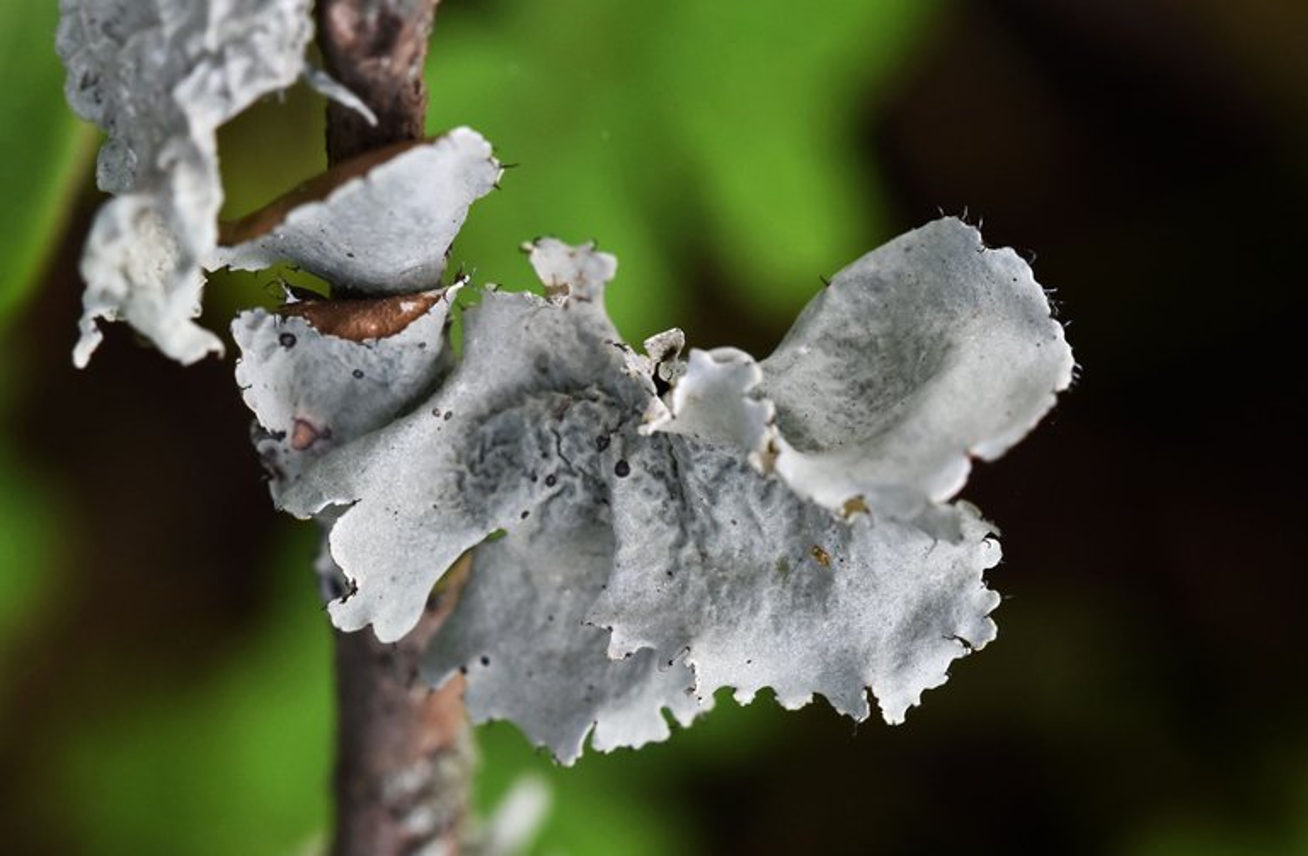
Guess how far the white lichen patch at (694, 494) is from the lens. In centimeters, please.
11.0 cm

